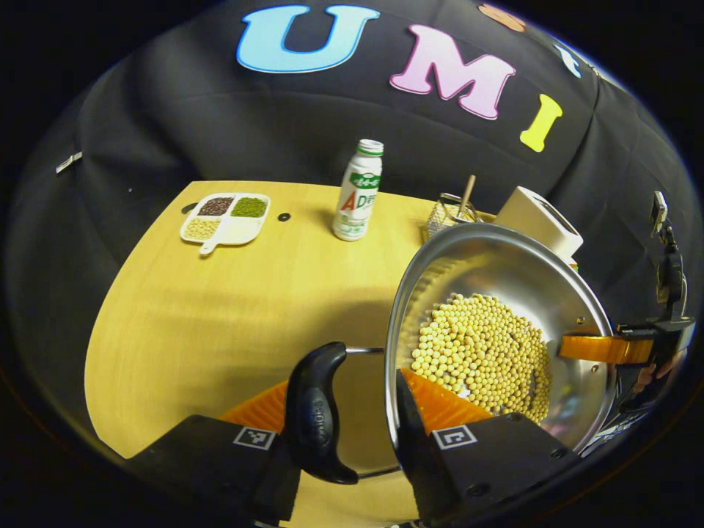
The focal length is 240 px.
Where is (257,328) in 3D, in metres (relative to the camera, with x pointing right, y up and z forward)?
(-0.122, -0.093, 0.274)

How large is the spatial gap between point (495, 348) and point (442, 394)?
13.0 centimetres

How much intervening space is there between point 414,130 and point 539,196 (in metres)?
0.40

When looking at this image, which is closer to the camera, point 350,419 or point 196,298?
point 350,419

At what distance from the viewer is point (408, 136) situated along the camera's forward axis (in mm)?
543

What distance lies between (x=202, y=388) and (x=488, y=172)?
933 millimetres

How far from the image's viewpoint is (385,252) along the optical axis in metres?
0.42

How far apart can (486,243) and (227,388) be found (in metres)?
0.33

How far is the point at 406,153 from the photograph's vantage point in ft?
1.91

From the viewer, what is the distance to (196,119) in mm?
374

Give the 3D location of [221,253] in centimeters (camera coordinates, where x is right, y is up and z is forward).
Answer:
(-21.9, 2.1, 34.9)

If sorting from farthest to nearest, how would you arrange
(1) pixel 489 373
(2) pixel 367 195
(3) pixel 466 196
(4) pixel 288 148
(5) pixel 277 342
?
(4) pixel 288 148 > (3) pixel 466 196 > (2) pixel 367 195 > (5) pixel 277 342 > (1) pixel 489 373

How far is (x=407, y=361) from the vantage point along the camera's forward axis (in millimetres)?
162

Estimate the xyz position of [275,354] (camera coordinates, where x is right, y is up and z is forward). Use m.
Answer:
(-0.093, -0.124, 0.254)

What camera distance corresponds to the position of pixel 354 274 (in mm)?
373

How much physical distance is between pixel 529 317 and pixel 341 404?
0.820 ft

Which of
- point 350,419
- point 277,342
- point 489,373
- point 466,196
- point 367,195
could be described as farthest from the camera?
point 466,196

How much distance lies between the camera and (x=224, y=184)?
50.6 cm

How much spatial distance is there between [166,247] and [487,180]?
915mm

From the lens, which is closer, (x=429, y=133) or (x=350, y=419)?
(x=350, y=419)

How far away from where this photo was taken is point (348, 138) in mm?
537

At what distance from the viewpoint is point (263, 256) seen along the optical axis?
366mm
